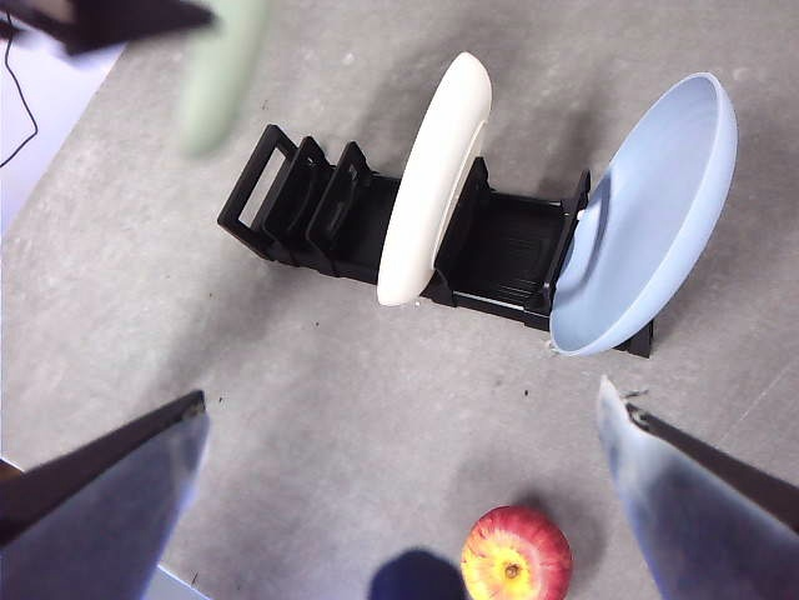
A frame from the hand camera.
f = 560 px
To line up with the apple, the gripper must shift right.
